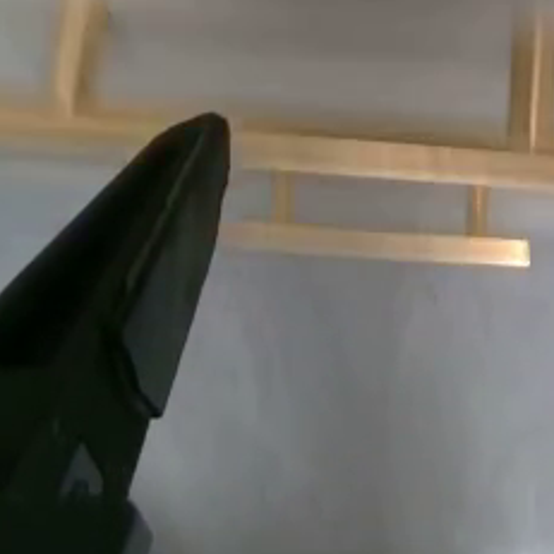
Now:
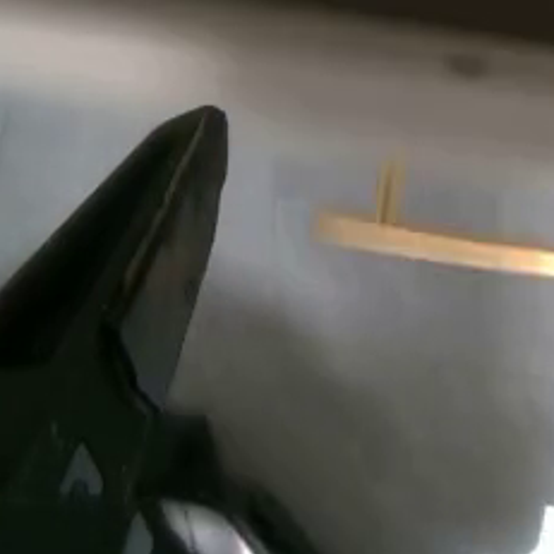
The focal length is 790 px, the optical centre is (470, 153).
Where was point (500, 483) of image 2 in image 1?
out of view
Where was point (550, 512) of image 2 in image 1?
out of view
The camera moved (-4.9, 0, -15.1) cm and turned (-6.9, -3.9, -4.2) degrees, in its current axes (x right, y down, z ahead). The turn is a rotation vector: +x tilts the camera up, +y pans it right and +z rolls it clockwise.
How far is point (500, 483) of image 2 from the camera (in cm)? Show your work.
In image 1: out of view, so can't triangulate
Depth by eye ≈ 73.8 cm
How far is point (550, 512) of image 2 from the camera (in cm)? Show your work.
In image 1: out of view, so can't triangulate
Depth by eye ≈ 73.8 cm
